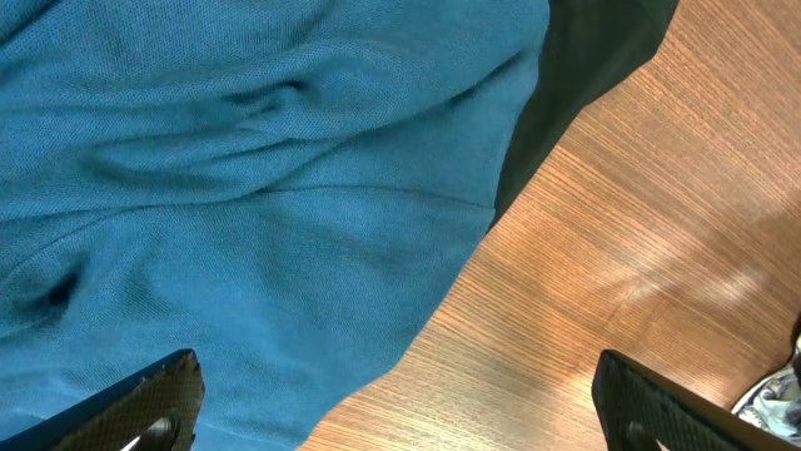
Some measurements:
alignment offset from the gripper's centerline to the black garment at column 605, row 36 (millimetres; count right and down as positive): (+107, -68)
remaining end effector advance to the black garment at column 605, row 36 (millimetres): 161
